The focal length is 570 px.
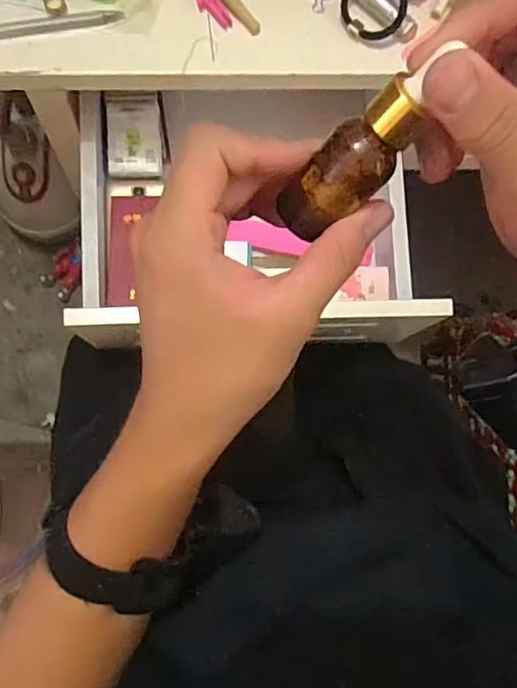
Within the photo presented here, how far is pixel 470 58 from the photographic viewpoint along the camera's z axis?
0.188 m

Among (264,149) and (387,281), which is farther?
(387,281)

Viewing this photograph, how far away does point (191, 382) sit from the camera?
228 mm

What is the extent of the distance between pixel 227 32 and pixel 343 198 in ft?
1.152

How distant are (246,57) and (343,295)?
0.226 m

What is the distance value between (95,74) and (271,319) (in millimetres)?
376

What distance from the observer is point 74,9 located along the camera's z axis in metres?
0.493

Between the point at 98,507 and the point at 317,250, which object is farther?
the point at 98,507

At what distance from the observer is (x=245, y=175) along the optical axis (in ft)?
0.734

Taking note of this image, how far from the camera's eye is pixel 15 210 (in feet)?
3.514

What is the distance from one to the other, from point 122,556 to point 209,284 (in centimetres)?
13.1

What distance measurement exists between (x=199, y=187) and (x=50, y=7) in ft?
1.282

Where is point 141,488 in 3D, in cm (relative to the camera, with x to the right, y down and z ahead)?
(-5.1, 6.3, 24.3)

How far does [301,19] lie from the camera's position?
515 millimetres

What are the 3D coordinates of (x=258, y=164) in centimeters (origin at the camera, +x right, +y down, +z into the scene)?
(0.0, -6.7, 22.1)

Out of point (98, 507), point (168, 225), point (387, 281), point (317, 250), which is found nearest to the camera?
point (168, 225)

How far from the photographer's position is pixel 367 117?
20.8 cm

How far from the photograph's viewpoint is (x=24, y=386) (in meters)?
1.192

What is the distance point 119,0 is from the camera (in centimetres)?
49.8

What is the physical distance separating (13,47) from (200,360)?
403 millimetres

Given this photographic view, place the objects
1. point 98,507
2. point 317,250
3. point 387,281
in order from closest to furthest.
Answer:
point 317,250 < point 98,507 < point 387,281

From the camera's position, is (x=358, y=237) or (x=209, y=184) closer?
(x=209, y=184)

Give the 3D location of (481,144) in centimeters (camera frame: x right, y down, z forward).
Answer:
(7.3, -6.5, 19.5)
